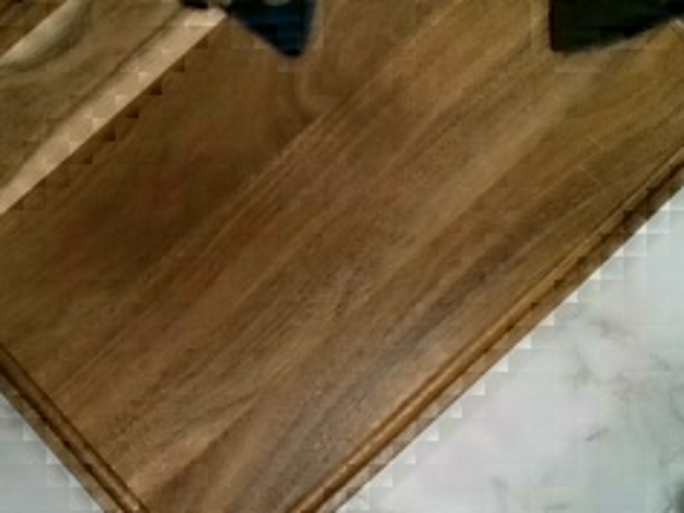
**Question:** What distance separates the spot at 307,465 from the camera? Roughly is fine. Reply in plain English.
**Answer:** The spot at 307,465 is at a depth of 433 mm.

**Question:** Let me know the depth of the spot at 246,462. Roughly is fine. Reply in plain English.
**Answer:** Measured from the camera, the spot at 246,462 is 431 mm away.

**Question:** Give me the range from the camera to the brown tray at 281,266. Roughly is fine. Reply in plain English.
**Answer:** Seen from the camera, the brown tray at 281,266 lies at a depth of 447 mm.

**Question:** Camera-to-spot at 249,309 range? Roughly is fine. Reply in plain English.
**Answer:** The distance from the camera to the spot at 249,309 comes out to 443 mm.

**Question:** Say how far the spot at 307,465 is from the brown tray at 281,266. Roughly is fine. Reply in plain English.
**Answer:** Taking depth into account, the spot at 307,465 and the brown tray at 281,266 are 99 mm apart.

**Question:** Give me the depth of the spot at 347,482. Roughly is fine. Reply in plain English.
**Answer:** The distance from the camera to the spot at 347,482 comes out to 434 mm.

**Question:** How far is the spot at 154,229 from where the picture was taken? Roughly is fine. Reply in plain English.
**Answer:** The spot at 154,229 lies at roughly 446 mm from the camera.

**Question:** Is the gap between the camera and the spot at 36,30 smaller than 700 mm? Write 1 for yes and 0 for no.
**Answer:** 1

